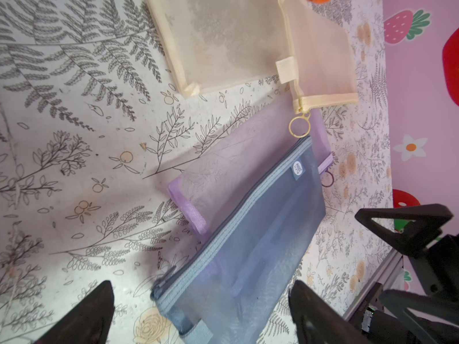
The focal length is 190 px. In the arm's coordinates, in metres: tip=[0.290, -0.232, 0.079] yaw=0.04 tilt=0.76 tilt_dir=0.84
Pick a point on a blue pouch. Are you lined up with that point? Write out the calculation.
Blue pouch: at (218, 297)
Spot straight below the gripper: (158, 251)
Error right in the picture ≈ 0.045 m
Error up in the picture ≈ -0.039 m
Picture right, in the arm's axes = (cos(yaw), sin(yaw)) = (cos(0.04), sin(0.04)) = (0.999, 0.040)
Picture up, in the arm's axes = (-sin(yaw), cos(yaw)) = (-0.040, 0.999)
Move = error right · picture right + error up · picture up = 0.045 · (0.999, 0.040) + (-0.039) · (-0.040, 0.999) = (0.047, -0.037) m
Goal = tip + move = (0.290, -0.232) + (0.047, -0.037) = (0.337, -0.269) m
Length of the move = √(0.047² + (-0.037)²) = 0.060 m
Lined up (within 0.02 m)? 0.060 ≥ 0.02, so no
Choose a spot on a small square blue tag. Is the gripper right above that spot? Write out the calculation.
Small square blue tag: at (298, 168)
Spot straight below the gripper: (158, 251)
Error right in the picture ≈ 0.150 m
Error up in the picture ≈ 0.065 m
Picture right, in the arm's axes = (cos(yaw), sin(yaw)) = (cos(0.04), sin(0.04)) = (0.999, 0.040)
Picture up, in the arm's axes = (-sin(yaw), cos(yaw)) = (-0.040, 0.999)
Move = error right · picture right + error up · picture up = 0.150 · (0.999, 0.040) + 0.065 · (-0.040, 0.999) = (0.147, 0.071) m
Goal = tip + move = (0.290, -0.232) + (0.147, 0.071) = (0.437, -0.161) m
Length of the move = √(0.147² + 0.071²) = 0.163 m
Lined up (within 0.02 m)? 0.163 ≥ 0.02, so no
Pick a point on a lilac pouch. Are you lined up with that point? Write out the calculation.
Lilac pouch: at (208, 190)
Spot straight below the gripper: (158, 251)
Error right in the picture ≈ 0.047 m
Error up in the picture ≈ 0.044 m
Picture right, in the arm's axes = (cos(yaw), sin(yaw)) = (cos(0.04), sin(0.04)) = (0.999, 0.040)
Picture up, in the arm's axes = (-sin(yaw), cos(yaw)) = (-0.040, 0.999)
Move = error right · picture right + error up · picture up = 0.047 · (0.999, 0.040) + 0.044 · (-0.040, 0.999) = (0.045, 0.046) m
Goal = tip + move = (0.290, -0.232) + (0.045, 0.046) = (0.335, -0.186) m
Length of the move = √(0.045² + 0.046²) = 0.064 m
Lined up (within 0.02 m)? 0.064 ≥ 0.02, so no
